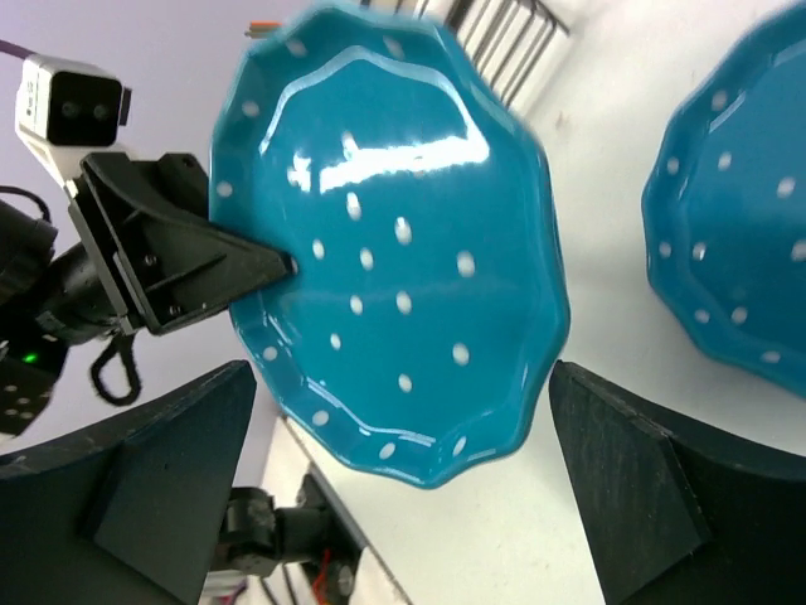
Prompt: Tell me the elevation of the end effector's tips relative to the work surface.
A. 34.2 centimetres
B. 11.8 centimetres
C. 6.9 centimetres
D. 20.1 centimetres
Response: D. 20.1 centimetres

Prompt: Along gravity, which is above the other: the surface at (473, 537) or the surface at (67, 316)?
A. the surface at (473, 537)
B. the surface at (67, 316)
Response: B. the surface at (67, 316)

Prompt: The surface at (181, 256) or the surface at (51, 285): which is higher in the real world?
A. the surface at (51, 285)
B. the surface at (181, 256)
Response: A. the surface at (51, 285)

